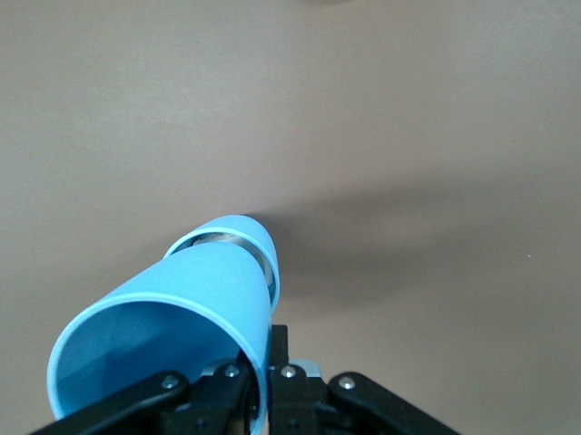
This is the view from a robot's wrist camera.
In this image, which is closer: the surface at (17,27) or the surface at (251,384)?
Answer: surface at (251,384)
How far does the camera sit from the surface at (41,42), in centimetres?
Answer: 29.1
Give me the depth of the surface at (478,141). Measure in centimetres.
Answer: 31.4
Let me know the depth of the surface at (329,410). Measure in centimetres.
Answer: 10.7
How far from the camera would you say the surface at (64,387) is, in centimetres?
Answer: 12.0
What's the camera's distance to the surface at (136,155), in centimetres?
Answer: 31.1
